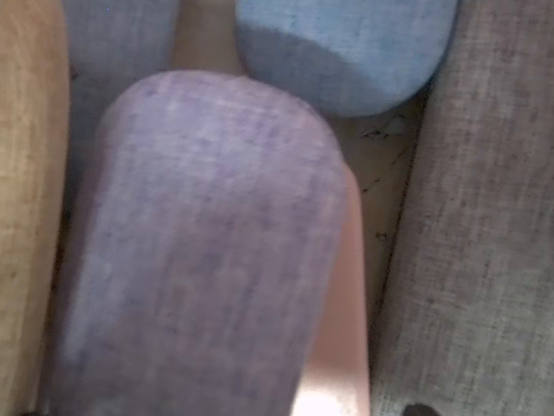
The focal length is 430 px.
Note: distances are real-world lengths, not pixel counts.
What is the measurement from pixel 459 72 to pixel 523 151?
0.025 meters

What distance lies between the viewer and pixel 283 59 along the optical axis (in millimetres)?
121

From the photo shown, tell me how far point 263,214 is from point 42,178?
0.043 metres

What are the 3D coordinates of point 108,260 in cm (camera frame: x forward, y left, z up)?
(8.9, 3.6, -1.0)

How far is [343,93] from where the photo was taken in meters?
0.124

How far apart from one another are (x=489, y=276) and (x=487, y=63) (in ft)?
0.169

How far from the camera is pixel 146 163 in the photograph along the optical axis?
0.089 meters

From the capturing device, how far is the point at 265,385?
0.092 meters

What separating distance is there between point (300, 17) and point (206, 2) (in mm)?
46

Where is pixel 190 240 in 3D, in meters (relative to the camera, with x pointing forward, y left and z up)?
(0.089, 0.019, -0.006)

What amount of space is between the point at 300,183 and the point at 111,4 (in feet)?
0.251

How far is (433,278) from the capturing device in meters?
0.125

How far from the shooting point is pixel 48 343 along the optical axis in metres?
0.091

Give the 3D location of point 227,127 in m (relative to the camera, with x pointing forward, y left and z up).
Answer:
(0.091, 0.011, 0.016)

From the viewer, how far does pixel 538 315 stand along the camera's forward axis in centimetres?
12.5

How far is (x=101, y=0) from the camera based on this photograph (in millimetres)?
117

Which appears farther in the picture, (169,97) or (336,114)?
(336,114)

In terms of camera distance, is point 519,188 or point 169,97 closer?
point 169,97

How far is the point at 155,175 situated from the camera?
89 millimetres
